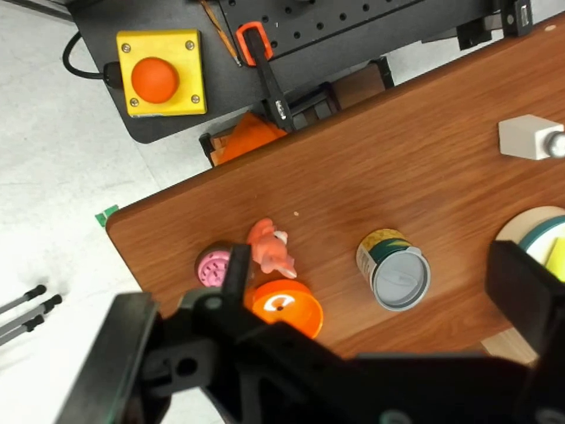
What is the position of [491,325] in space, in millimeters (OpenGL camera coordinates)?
(276, -150, -563)

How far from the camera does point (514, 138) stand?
445 mm

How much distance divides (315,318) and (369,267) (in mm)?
96

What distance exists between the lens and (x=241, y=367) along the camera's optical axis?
0.097 metres

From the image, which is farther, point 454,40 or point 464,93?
point 454,40

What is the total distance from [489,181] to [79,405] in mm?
498

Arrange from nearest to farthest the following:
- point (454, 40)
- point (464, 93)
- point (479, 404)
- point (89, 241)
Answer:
1. point (479, 404)
2. point (464, 93)
3. point (454, 40)
4. point (89, 241)

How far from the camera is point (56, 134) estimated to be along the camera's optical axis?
1176 mm

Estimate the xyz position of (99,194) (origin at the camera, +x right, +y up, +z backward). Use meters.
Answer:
(-0.521, 0.050, -1.248)

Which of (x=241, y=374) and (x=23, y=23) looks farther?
(x=23, y=23)

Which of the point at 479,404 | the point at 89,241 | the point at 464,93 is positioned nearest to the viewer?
the point at 479,404

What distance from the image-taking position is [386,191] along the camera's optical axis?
481 mm

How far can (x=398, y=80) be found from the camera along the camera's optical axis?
1198 mm

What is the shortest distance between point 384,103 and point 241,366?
15.77 inches

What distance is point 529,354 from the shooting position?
0.561 metres

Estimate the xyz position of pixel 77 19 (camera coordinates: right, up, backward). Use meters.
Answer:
(-0.204, 0.192, -0.437)

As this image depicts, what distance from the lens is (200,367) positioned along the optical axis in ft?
0.376

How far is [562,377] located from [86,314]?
148.1cm

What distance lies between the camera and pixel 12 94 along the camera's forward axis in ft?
3.667

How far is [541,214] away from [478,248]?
78mm

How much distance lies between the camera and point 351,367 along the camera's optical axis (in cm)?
8.4

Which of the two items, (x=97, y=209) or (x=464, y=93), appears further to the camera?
(x=97, y=209)

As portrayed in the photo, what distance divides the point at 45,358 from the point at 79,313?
206 mm
